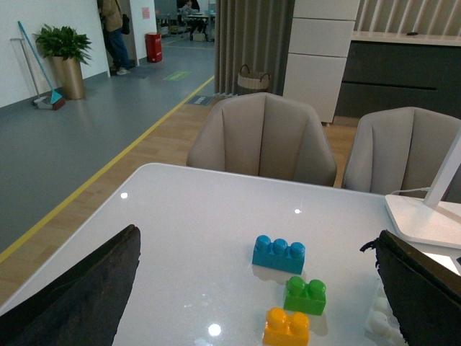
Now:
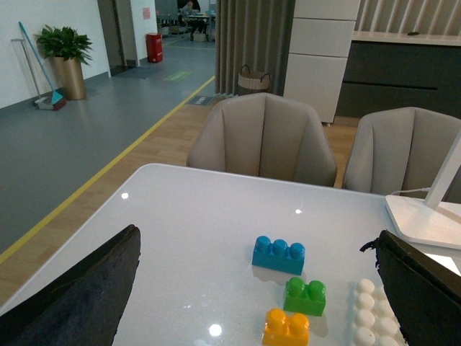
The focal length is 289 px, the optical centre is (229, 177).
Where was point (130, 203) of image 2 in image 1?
[130, 203]
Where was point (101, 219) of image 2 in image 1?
[101, 219]
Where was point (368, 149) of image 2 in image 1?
[368, 149]
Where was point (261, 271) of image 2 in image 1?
[261, 270]
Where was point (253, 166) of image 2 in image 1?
[253, 165]
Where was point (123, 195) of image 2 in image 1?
[122, 195]
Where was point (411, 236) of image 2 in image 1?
[411, 235]
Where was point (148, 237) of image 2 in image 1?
[148, 237]
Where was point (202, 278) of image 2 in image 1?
[202, 277]
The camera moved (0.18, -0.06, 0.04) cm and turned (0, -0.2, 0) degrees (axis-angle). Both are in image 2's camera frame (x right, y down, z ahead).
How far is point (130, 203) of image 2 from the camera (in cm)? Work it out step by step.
Same point in image 1: (130, 203)
Lens distortion: small
Corrected for the turn = (130, 203) rotated by (0, 0.2, 0) degrees = (131, 203)
Shift in x = 131 - 130 = 1 px, too small to triangulate
Depth: about 72.3 cm
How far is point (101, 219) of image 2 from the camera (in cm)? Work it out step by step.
Same point in image 1: (101, 219)
Lens distortion: small
Corrected for the turn = (101, 219) rotated by (0, 0.2, 0) degrees = (102, 219)
Shift in x = 102 - 101 = 1 px, too small to triangulate
Depth: about 66.3 cm
